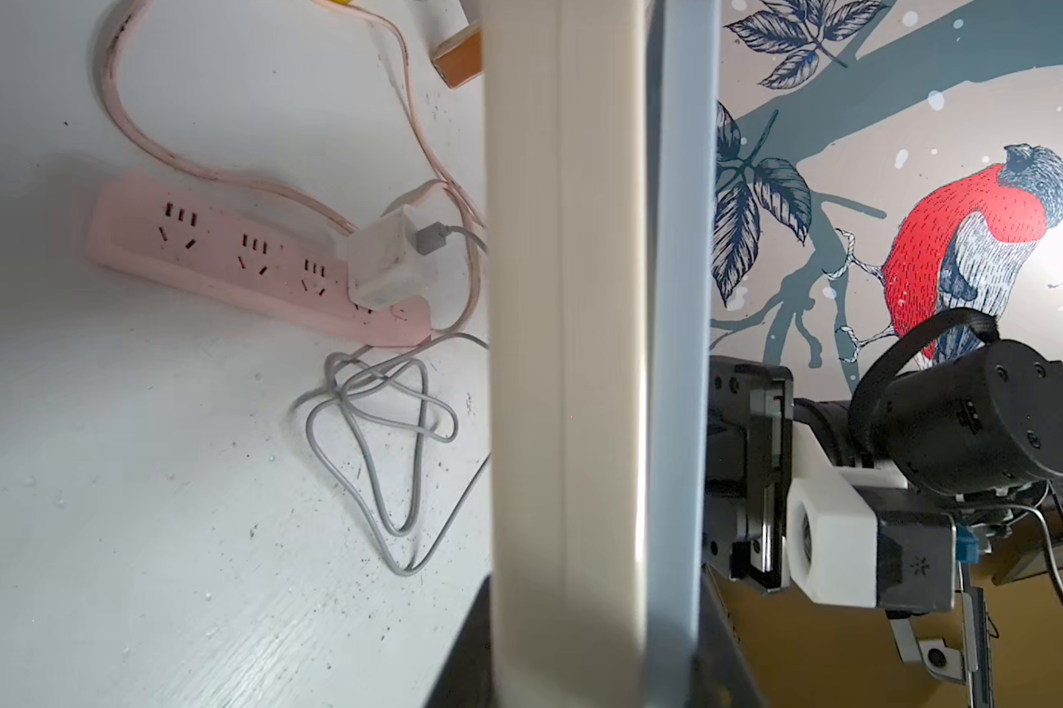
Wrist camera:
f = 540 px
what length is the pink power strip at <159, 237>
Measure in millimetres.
Approximately 241 mm.
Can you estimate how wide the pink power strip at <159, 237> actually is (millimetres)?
Around 49 mm across.
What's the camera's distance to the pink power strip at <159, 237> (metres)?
Looks like 0.280 m.
